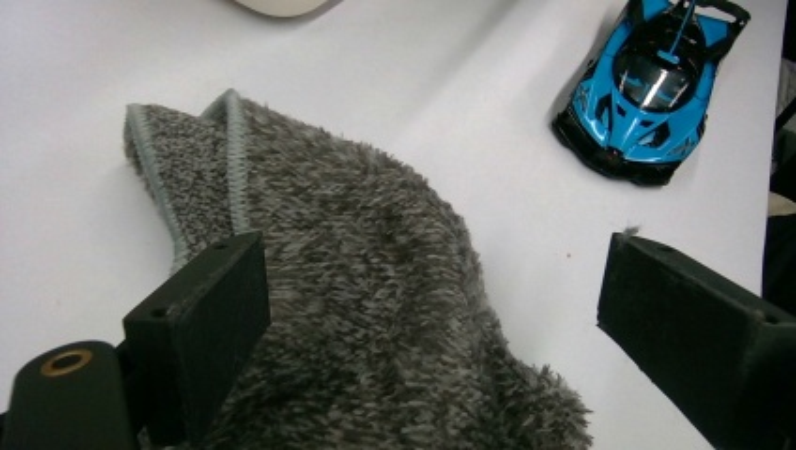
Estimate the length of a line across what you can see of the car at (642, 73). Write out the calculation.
Real size ≈ 6.2 cm
Edge pixels: (603, 49), (704, 111)
Size in the image = √((704 - 603)² + (111 - 49)²) = 119 px
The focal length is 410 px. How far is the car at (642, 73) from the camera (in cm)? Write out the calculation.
Depth = focal length × real size / size in the image = 410 × 6.2 / 119 = 21.4 cm
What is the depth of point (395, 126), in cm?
21.4
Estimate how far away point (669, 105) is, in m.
0.210
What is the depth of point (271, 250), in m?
0.127
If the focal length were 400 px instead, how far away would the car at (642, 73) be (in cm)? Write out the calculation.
Depth = focal length × real size / size in the image = 400 × 6.2 / 119 = 20.8 cm
